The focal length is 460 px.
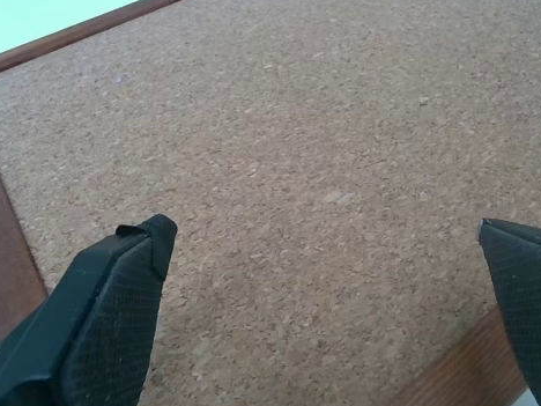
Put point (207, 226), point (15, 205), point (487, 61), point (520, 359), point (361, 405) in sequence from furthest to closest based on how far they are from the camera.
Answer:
1. point (487, 61)
2. point (15, 205)
3. point (207, 226)
4. point (361, 405)
5. point (520, 359)

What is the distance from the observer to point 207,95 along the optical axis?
21.4 cm

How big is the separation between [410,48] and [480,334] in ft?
0.492

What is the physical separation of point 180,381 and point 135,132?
0.117m

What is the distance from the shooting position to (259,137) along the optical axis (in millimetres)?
188

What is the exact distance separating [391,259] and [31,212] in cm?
13.4

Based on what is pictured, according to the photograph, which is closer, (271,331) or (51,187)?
(271,331)

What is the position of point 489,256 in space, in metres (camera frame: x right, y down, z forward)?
(0.050, 0.012, 0.101)

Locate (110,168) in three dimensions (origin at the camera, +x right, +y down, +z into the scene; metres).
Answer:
(-0.065, -0.014, 0.188)

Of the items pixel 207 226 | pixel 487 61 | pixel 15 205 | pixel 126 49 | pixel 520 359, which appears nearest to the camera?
pixel 520 359

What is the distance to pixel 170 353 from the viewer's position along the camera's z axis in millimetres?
129

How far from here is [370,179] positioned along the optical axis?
0.163 meters

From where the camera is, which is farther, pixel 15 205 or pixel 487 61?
pixel 487 61

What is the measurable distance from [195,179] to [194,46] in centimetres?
10.5

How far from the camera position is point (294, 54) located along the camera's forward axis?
228 millimetres

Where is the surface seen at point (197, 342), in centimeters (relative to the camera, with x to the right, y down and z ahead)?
(-2.1, 4.0, 13.0)

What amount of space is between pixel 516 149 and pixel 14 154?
207 millimetres

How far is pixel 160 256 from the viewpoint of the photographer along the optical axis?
0.101 meters

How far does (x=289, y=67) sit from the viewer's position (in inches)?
8.67

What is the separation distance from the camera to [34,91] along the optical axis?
0.785ft

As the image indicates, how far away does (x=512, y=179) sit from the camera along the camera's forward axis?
0.503 feet

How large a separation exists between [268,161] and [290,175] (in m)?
0.012

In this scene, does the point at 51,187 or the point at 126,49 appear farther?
the point at 126,49
